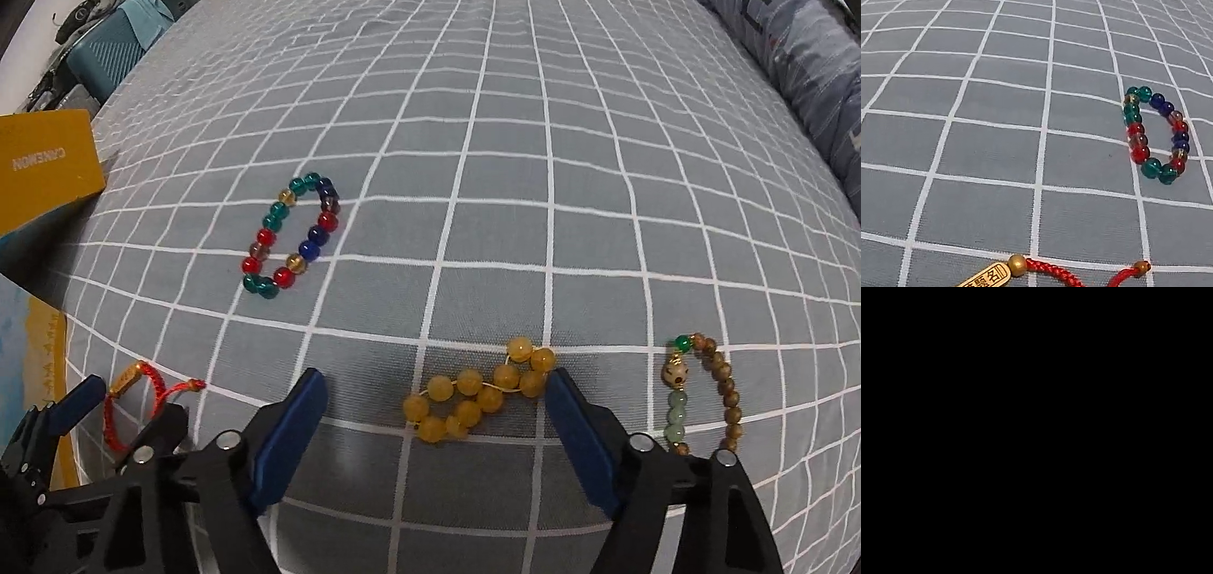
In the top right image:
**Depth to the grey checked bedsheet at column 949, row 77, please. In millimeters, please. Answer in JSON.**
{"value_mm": 195}

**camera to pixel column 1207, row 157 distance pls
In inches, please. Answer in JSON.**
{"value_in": 7.2}

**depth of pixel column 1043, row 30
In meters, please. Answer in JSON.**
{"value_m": 0.260}

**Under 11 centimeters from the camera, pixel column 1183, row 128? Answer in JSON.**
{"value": false}

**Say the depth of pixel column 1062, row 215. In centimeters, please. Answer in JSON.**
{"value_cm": 13.7}

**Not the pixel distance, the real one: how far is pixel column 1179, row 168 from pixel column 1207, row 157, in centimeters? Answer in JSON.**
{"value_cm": 3.5}

